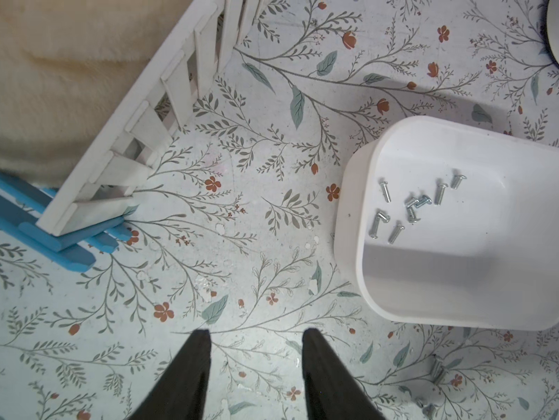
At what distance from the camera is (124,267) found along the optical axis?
0.210 m

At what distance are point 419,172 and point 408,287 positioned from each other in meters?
0.122

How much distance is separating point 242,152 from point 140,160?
9.1 cm

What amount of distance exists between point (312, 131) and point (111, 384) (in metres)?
0.305

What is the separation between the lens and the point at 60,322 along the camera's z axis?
19.9 cm

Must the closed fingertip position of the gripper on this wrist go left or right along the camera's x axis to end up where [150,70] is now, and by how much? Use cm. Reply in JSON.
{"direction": "left", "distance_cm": 6.0}

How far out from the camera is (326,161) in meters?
0.255

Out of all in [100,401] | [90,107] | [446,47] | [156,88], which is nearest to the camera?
[156,88]

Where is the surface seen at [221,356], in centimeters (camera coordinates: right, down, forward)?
(-6.0, 14.0, 23.7)

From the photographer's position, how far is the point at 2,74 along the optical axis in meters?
0.114

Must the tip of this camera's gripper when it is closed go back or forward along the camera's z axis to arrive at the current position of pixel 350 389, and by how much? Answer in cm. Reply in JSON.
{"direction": "back", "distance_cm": 3.0}

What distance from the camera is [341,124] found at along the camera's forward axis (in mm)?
257

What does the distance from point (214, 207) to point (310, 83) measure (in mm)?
154

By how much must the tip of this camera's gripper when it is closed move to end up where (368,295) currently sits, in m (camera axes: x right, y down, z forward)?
(0.079, 0.015, 0.103)

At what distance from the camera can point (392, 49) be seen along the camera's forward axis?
26.4cm

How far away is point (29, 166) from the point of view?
0.144m

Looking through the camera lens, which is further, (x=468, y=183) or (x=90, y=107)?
(x=468, y=183)

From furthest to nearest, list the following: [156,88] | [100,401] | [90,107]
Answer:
1. [100,401]
2. [90,107]
3. [156,88]

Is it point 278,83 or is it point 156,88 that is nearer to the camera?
point 156,88

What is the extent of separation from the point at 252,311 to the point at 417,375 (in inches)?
8.52

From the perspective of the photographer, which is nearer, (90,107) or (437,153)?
(90,107)

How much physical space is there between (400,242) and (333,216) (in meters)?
0.084

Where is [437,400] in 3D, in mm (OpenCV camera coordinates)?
(191, 217, 304)

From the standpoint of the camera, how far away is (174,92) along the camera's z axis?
14.2 centimetres

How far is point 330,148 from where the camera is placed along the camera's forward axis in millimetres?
255

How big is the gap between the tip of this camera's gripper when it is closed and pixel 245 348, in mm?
172

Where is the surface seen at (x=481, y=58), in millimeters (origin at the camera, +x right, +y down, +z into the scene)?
(231, -163, 291)
